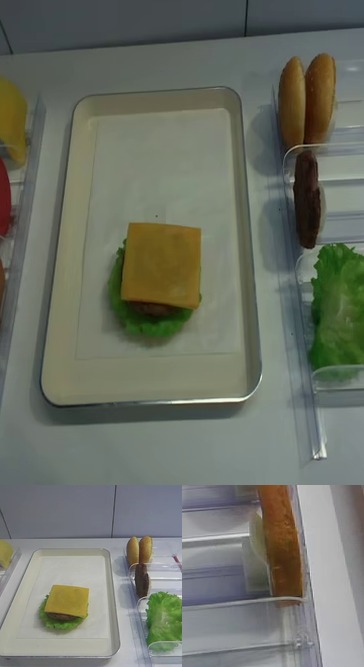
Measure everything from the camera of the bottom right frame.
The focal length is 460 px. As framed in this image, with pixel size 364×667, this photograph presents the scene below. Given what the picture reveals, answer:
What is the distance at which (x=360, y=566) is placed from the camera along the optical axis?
360 millimetres

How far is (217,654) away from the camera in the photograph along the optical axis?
0.319 metres

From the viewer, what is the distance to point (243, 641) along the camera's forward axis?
324 millimetres

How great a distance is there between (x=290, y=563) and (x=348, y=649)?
3.30 inches

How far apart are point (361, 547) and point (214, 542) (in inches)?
4.78

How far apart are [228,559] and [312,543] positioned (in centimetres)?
7.0

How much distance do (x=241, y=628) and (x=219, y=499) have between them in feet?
0.454

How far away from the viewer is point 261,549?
293 mm

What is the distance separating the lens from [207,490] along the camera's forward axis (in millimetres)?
424

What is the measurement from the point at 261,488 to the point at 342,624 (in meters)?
0.115

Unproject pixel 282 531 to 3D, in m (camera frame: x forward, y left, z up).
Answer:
(0.265, -0.005, 0.026)

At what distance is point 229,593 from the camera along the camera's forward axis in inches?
13.79

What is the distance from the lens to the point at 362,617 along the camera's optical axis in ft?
1.088

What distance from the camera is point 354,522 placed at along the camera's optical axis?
0.389 meters

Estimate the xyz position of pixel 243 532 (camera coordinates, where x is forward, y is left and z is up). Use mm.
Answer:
(388, 25, 37)

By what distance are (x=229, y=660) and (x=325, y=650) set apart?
0.221 ft

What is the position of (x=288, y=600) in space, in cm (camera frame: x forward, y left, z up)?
(29.8, -1.0, -1.6)

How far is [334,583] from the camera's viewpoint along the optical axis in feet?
1.154
